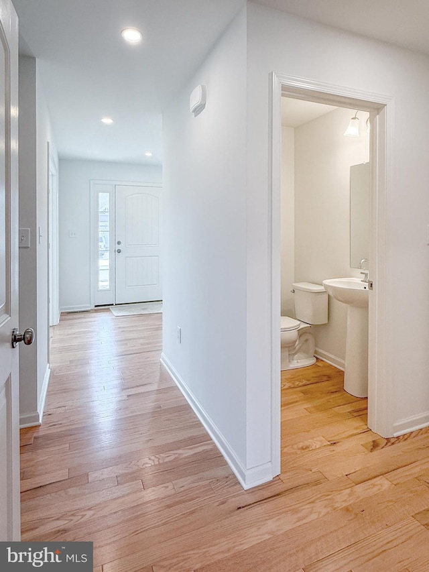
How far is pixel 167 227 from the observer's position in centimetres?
323

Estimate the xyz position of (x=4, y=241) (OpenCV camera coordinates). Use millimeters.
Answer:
(-615, -129, 1057)

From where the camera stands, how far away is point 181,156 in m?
2.75

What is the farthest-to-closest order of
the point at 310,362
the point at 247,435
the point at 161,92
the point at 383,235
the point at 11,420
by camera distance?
the point at 310,362 → the point at 161,92 → the point at 383,235 → the point at 247,435 → the point at 11,420

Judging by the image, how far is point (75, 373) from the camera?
3246mm

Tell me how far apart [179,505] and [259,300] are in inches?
40.0

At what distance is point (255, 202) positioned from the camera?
1701 mm

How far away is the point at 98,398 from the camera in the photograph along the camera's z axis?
2760 millimetres

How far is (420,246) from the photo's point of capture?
223 cm

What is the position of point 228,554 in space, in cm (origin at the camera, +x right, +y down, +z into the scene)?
(5, 104, 140)

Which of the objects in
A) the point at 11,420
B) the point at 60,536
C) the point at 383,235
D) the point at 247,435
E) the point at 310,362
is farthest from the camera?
the point at 310,362

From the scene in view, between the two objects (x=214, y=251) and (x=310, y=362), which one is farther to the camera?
(x=310, y=362)

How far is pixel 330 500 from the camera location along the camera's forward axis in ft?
5.48

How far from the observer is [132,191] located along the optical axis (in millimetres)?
6211

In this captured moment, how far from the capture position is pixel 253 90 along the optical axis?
1669 millimetres

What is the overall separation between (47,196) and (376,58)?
2587 mm

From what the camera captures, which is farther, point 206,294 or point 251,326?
point 206,294

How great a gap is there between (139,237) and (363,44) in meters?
4.91

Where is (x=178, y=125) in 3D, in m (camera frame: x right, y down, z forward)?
(-0.28, -1.24, 2.79)

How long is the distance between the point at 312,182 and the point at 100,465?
3.02m

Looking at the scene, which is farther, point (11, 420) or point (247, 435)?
point (247, 435)

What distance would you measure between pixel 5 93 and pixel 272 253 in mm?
1205

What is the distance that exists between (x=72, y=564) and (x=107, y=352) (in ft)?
8.74
